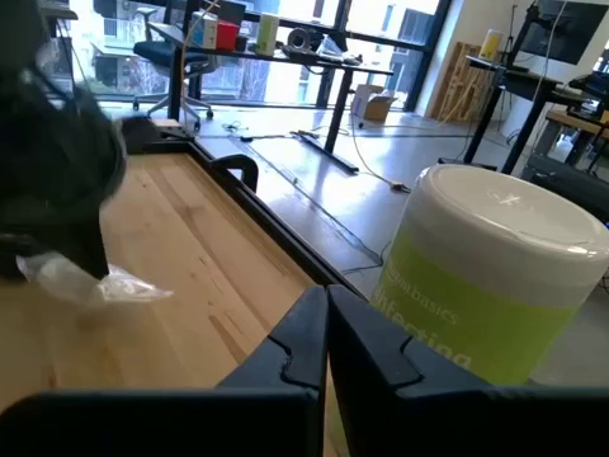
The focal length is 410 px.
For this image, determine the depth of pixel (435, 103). I'd say 5.15 metres.
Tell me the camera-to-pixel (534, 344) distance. Maybe 0.21 metres.
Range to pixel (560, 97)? 2.64 metres.
